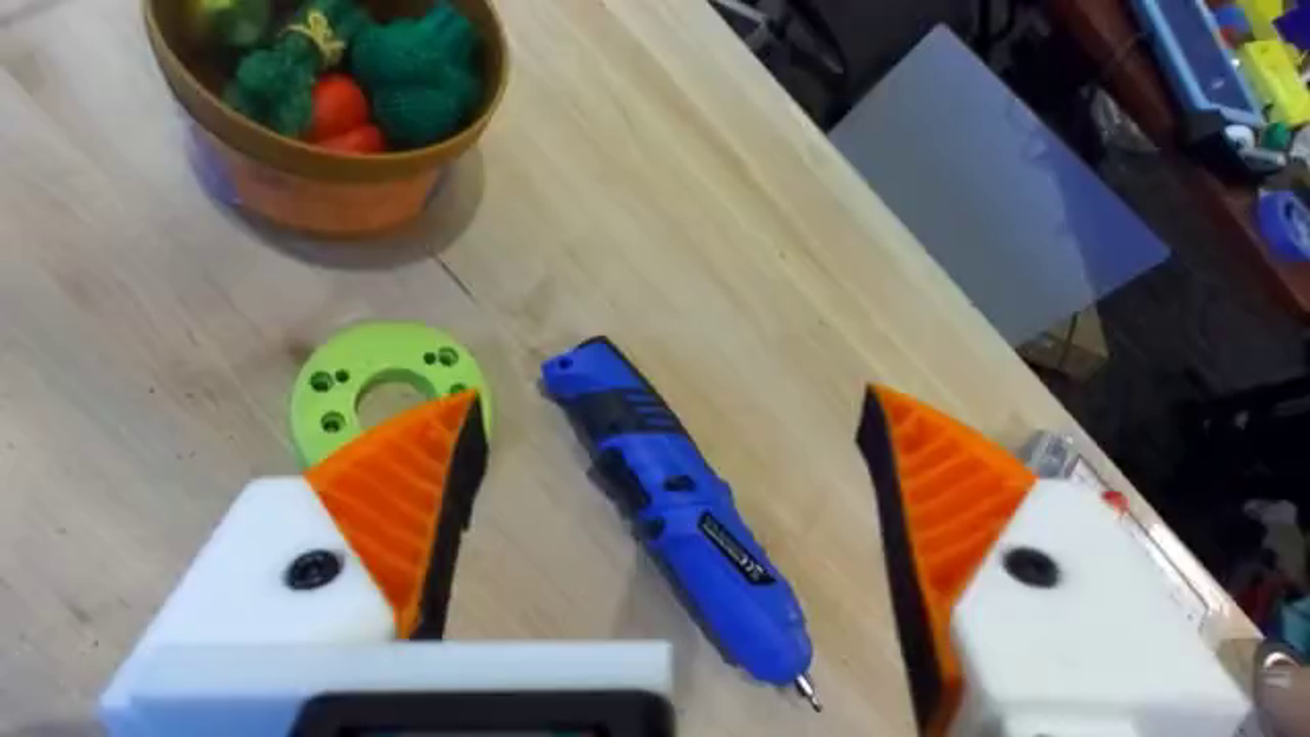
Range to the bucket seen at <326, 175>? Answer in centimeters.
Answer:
30.0
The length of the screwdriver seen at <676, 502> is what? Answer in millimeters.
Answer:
201
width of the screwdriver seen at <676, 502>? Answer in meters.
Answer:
0.052
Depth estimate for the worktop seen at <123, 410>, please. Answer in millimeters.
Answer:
313
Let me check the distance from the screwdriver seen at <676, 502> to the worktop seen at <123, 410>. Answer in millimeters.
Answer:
245
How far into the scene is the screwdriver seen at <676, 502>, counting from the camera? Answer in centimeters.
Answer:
37.3
